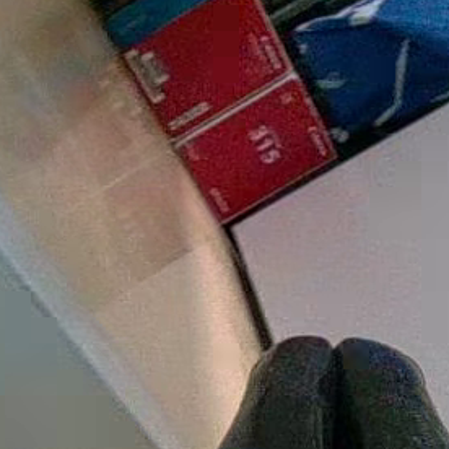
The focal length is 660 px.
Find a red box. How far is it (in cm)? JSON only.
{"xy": [217, 69], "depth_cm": 68.5}
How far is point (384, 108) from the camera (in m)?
0.735
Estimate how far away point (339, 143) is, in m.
0.753
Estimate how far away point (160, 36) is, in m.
0.667
